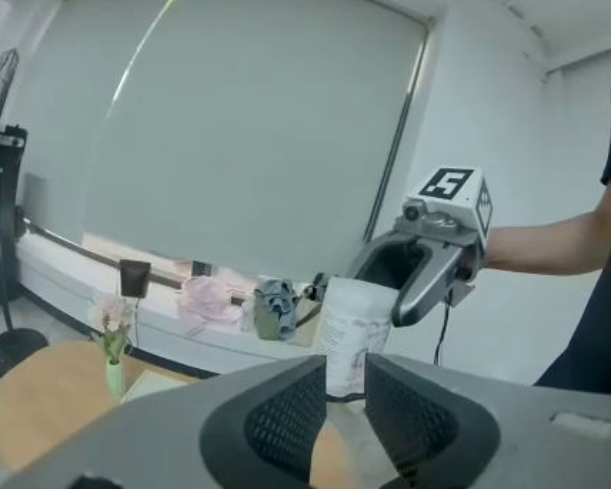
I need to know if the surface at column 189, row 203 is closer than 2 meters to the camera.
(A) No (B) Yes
B
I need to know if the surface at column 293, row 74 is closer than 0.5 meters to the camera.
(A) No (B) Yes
A
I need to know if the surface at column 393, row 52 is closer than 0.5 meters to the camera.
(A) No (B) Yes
A
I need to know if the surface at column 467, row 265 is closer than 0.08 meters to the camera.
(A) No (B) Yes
A
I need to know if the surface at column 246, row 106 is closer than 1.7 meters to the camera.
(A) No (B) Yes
B
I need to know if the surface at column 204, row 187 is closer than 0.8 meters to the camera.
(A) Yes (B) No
B
